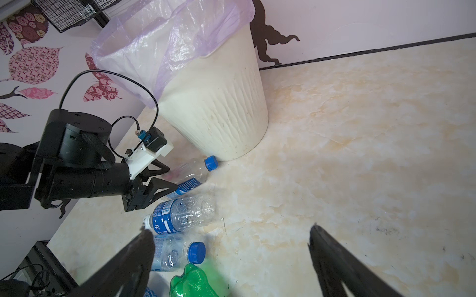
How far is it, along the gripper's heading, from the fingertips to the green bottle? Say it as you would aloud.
Eight centimetres
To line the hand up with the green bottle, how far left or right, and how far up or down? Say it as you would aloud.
Left: six centimetres, down: twenty-three centimetres
